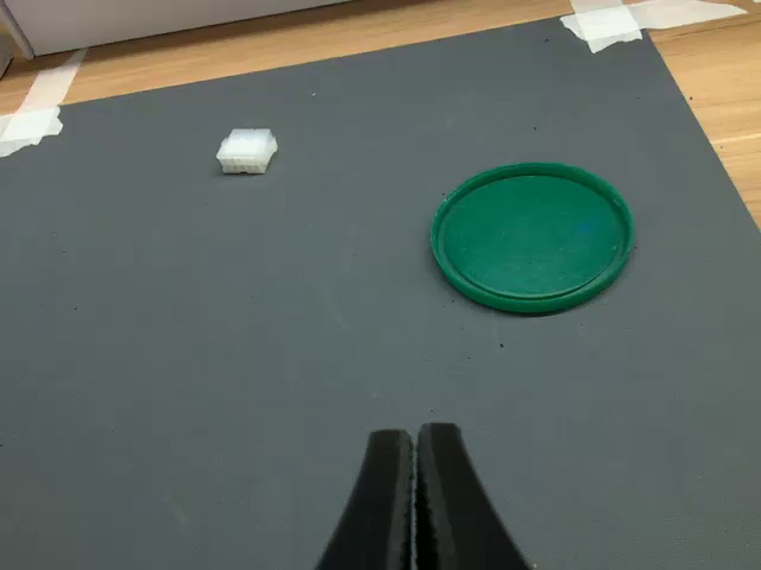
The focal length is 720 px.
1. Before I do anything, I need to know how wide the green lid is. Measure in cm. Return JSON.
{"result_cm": 8.4}
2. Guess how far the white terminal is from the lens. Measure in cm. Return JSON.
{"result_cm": 39.0}
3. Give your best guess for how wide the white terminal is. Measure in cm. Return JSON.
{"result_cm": 3.1}
